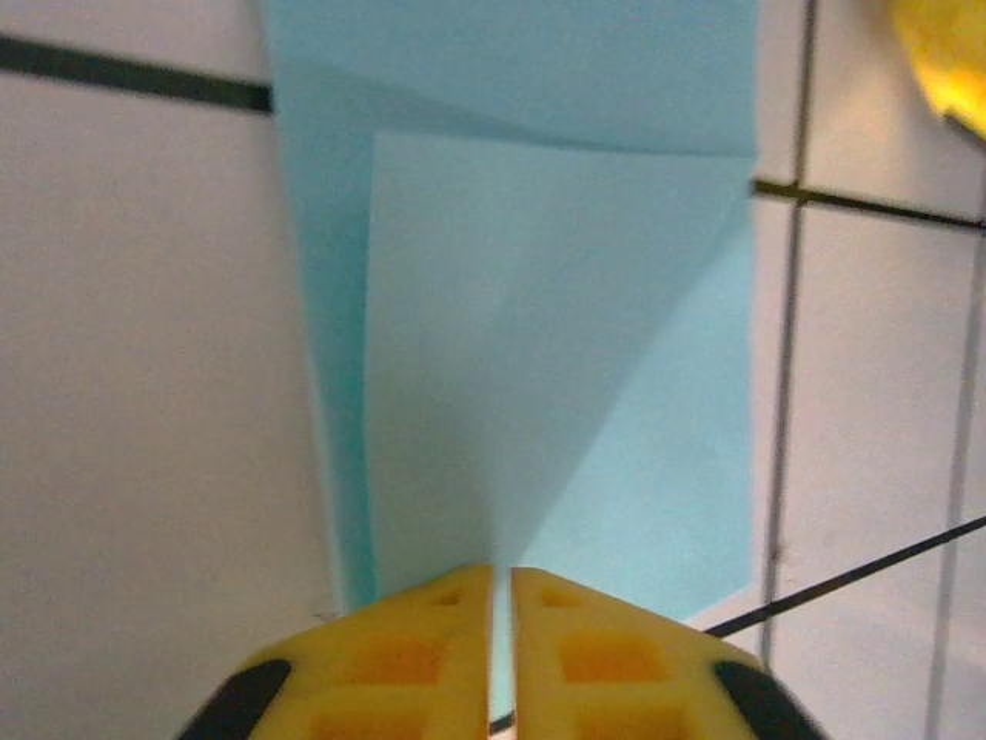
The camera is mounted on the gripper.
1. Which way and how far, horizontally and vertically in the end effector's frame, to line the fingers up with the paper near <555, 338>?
right: 0.010 metres, up: 0.031 metres
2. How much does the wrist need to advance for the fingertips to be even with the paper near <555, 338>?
0.029 metres
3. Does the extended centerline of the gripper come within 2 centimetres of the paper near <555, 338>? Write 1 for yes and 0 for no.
0
